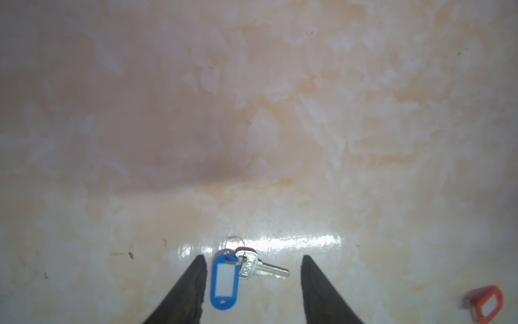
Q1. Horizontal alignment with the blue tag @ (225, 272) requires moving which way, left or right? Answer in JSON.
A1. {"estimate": "left"}

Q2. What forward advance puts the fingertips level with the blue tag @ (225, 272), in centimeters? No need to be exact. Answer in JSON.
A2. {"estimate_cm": 4}

